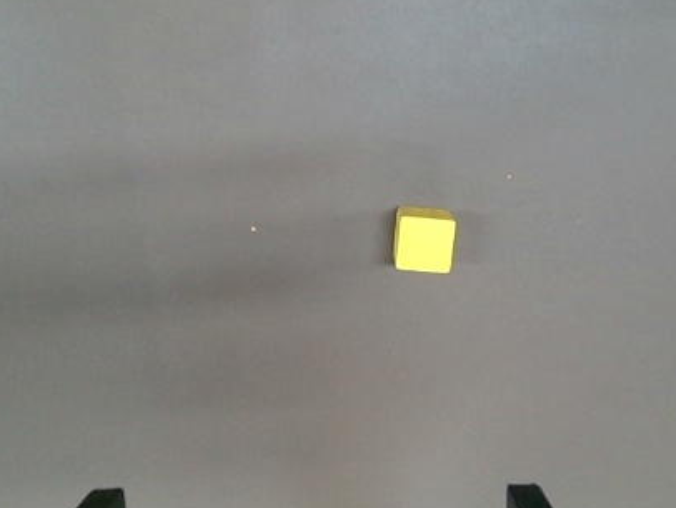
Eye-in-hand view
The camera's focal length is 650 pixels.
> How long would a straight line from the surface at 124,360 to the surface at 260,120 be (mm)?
Around 286 mm, point to point.
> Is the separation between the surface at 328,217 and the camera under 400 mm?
No
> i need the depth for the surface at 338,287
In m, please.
Looks like 0.638 m.
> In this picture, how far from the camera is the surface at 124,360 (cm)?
Its depth is about 67.0 cm.
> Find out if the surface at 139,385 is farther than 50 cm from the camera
Yes
